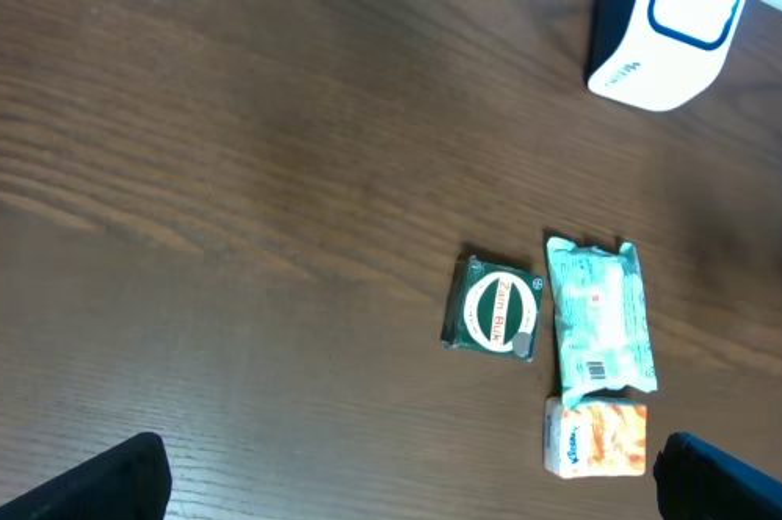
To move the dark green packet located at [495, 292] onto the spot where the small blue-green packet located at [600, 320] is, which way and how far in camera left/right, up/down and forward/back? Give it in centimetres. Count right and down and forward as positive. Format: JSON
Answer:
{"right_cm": 8.0, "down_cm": 2.1, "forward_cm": 1.6}
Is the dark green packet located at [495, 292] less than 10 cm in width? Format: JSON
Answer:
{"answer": true}
